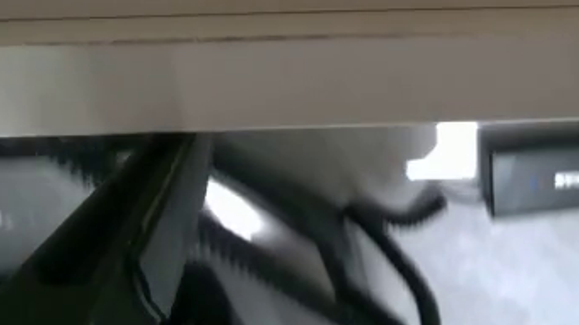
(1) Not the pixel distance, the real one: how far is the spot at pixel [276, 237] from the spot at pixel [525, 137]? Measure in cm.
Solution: 34.7 centimeters
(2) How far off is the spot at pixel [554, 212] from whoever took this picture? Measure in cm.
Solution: 66.9 centimeters
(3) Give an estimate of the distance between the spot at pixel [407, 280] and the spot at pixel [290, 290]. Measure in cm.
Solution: 15.4 centimeters
